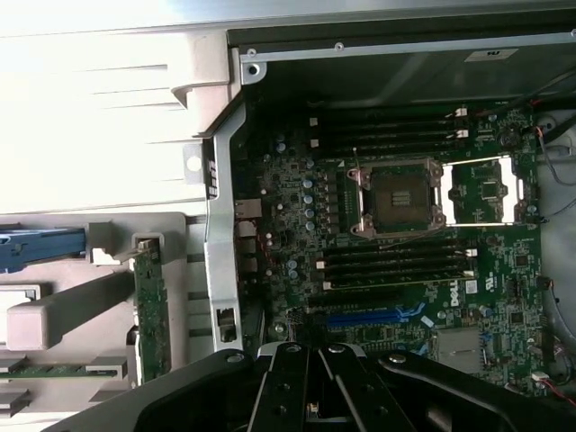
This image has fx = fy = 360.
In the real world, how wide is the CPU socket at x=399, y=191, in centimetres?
I'd put it at 8.2 cm.
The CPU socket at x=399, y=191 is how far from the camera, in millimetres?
Approximately 350 mm.
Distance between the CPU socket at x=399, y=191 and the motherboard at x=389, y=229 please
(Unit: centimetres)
Best guess: 4.0 cm.
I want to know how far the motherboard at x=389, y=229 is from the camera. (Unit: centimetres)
Roughly 35.1 cm from the viewpoint.
